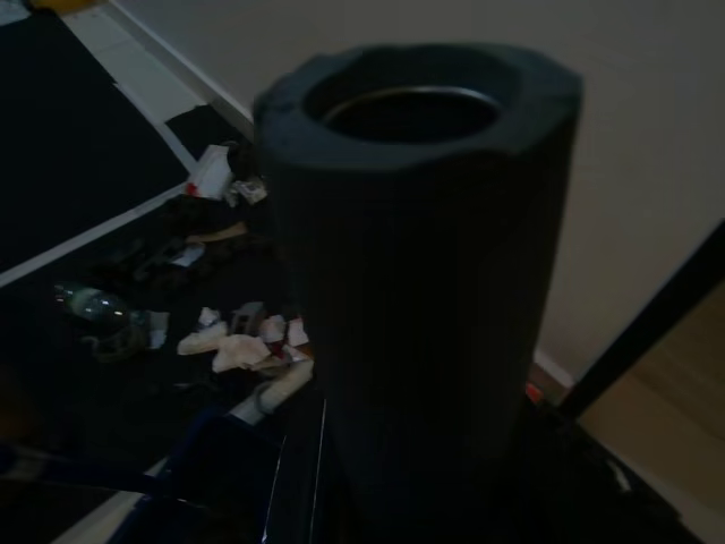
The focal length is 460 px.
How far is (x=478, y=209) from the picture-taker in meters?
0.043

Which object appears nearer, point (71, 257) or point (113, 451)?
point (113, 451)

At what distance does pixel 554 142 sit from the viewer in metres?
0.044

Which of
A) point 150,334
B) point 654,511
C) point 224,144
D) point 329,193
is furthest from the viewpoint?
point 224,144

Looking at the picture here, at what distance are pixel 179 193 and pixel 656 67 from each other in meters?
0.605

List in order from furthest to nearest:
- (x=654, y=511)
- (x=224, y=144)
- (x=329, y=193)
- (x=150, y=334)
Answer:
(x=224, y=144)
(x=150, y=334)
(x=654, y=511)
(x=329, y=193)

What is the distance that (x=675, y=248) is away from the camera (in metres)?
0.308

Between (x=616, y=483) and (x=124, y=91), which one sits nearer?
(x=616, y=483)

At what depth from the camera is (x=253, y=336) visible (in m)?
0.518

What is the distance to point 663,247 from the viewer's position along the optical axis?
12.36 inches

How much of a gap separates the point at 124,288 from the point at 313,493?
593 mm

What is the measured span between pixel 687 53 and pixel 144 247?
0.596 metres

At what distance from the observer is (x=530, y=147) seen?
42 mm

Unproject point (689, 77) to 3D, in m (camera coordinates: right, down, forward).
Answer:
(0.175, -0.103, 0.251)

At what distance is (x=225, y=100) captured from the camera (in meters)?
0.740

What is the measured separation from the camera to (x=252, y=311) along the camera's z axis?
0.533 meters

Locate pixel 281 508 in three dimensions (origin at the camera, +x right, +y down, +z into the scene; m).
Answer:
(-0.011, 0.033, 0.062)

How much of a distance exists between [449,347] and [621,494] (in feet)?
1.516

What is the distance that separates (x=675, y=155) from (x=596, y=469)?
0.294m

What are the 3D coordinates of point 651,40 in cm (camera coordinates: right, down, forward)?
(15.7, -12.5, 25.4)

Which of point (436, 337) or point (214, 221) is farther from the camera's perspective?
point (214, 221)

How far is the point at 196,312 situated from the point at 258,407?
0.149m

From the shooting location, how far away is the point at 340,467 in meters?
0.064
